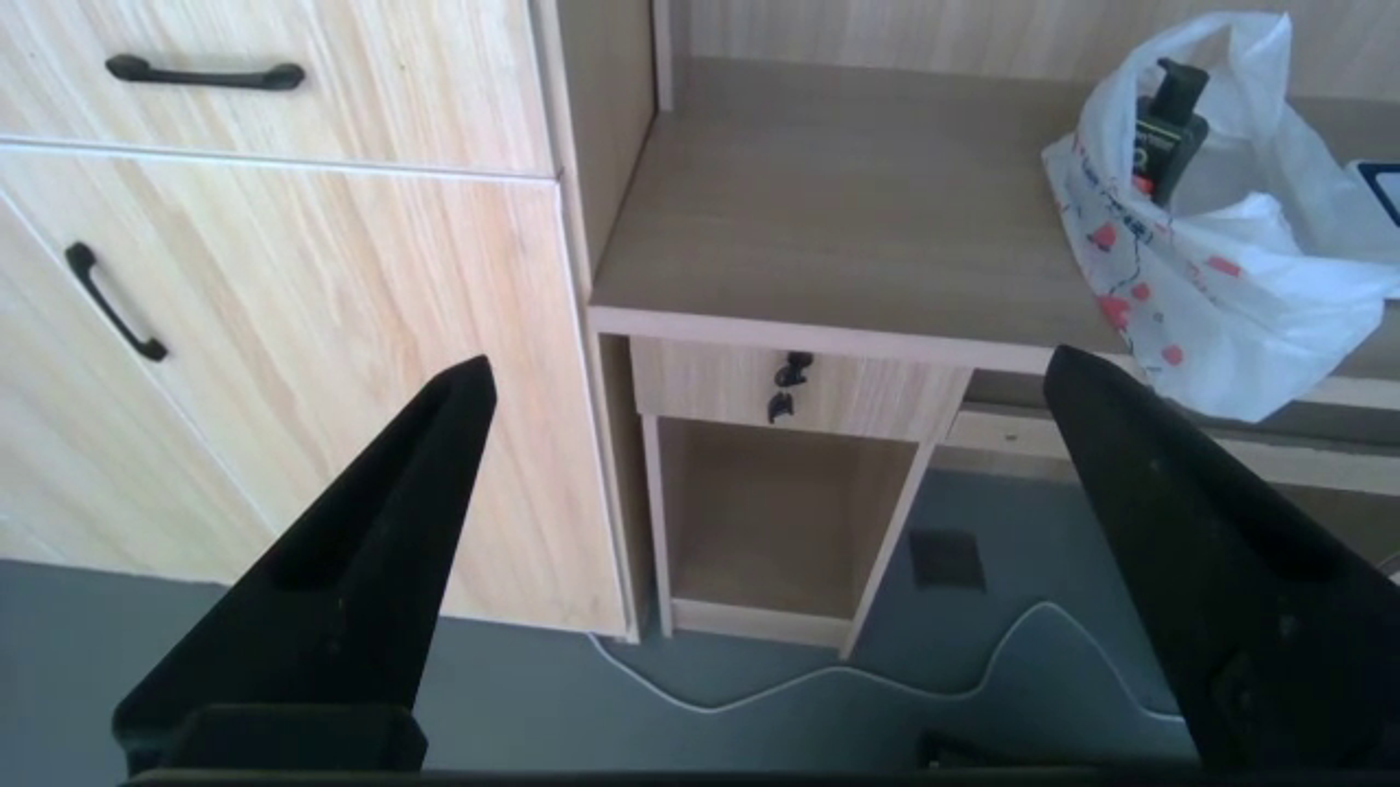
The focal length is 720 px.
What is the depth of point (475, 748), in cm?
97.8
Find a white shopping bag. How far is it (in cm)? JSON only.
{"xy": [1241, 280], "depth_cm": 47.5}
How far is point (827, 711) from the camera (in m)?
1.01
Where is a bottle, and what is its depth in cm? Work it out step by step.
Position in the image: (1173, 130)
Edge pixels: (1135, 130), (1203, 136)
Size in pixels = sqrt((1203 - 1135)**2 + (136 - 130)**2) = 68 px
Actual size ~ 5.3 cm
Depth = focal length * actual size / size in pixels = 720 * 5.3 / 68 = 56.1 cm
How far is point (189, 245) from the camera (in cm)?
55.5
